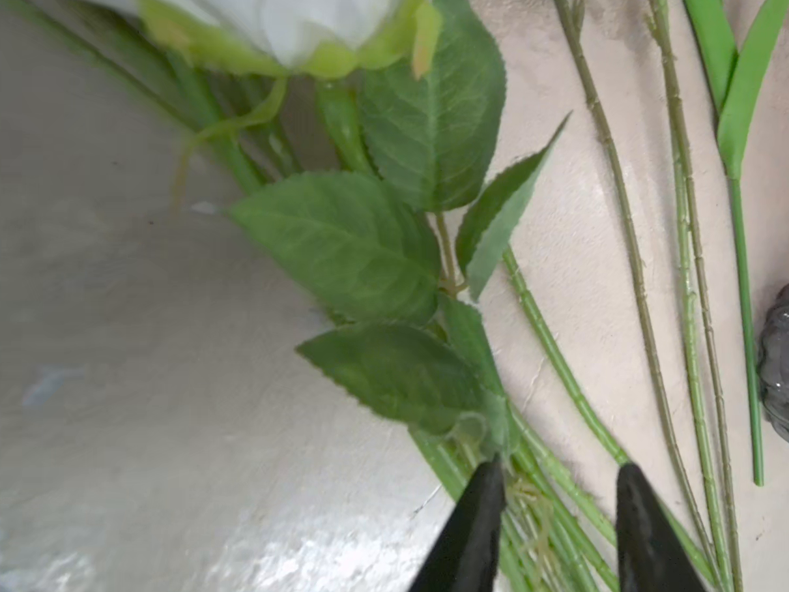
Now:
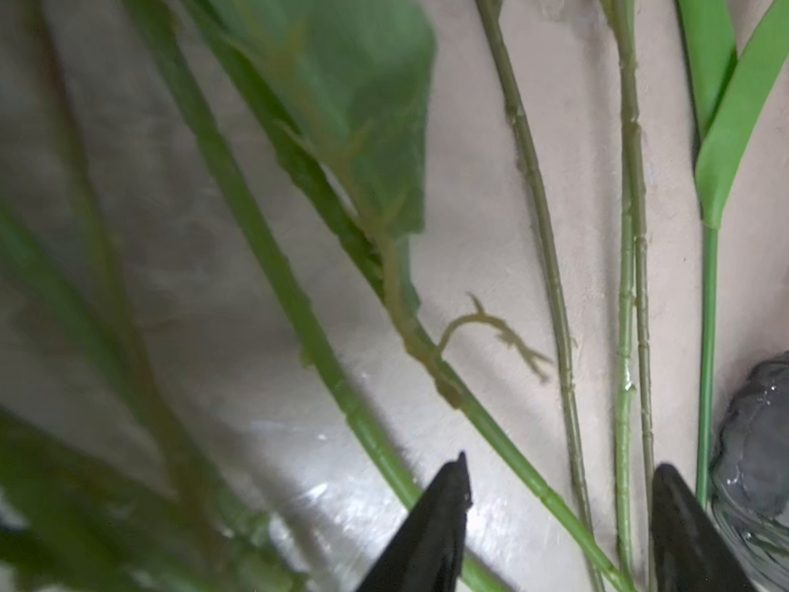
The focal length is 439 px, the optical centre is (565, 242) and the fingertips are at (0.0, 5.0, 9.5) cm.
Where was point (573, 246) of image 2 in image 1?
[639, 192]
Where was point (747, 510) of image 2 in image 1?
out of view
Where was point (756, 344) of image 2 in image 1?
[779, 275]
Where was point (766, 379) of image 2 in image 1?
out of view
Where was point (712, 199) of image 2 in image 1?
[732, 157]
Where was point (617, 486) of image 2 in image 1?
[689, 376]
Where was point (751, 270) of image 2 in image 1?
[768, 215]
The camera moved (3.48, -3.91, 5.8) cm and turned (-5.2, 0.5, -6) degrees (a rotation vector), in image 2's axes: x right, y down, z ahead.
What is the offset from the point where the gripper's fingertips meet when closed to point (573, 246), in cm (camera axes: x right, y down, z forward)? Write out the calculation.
In image 1: (639, 192)
Lens distortion: small
With the camera's turn undone = (639, 192) rotated by (5.2, -0.5, 6) degrees = (643, 159)
Parallax in y = 159 − 246 = -87 px
Pixels from centre = 159 − 242 = -83 px
Depth = (focal length × move down − pixels from centre × move ahead) ÷ parallax = (439 × (-3.91) − (-83) × 5.8) ÷ (-87) = (-1716.49 − (-481.4)) ÷ (-87) = -1235.09 ÷ (-87) = 14.2 cm
Right of the camera = (x − centre x) × depth ÷ focal length = (573 − 565) × 14.2 ÷ 439 = 0.3 cm
Down from the camera = (y − centre y) × depth ÷ focal length = (246 − 242) × 14.2 ÷ 439 = 0.1 cm
From the fingertips = (right, down, depth) − fingertips = (0.3, 0.1, 14.2) − (0.0, 5.0, 9.5) = (0.3, -4.9, 4.7) cm
Between the fingers? no
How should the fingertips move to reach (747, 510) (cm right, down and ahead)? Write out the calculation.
In image 1: out of view, so can't triangulate
Depth by eye ≈ 18.2 cm
Right of the camera ≈ 7.6 cm
Down from the camera ≈ 10.4 cm
From the fingertips = (right, down, depth) − fingertips = (7.6, 10.4, 18.2) − (0.0, 5.0, 9.5) = (7.6, 5.4, 8.7) cm
Between the fingers? no
